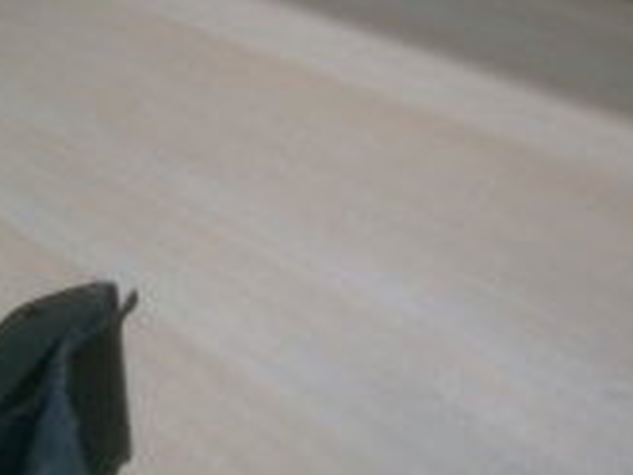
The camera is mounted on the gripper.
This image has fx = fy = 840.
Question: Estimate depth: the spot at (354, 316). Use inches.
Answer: About 7.2 in.

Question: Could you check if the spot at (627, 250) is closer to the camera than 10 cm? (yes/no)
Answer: no

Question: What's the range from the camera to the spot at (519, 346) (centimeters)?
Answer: Depth: 16.8 cm.

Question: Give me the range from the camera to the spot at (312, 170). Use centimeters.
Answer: Roughly 21.1 cm.

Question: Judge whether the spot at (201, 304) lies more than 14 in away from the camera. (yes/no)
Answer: no

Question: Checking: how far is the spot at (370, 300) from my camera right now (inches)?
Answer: Depth: 7.3 in.

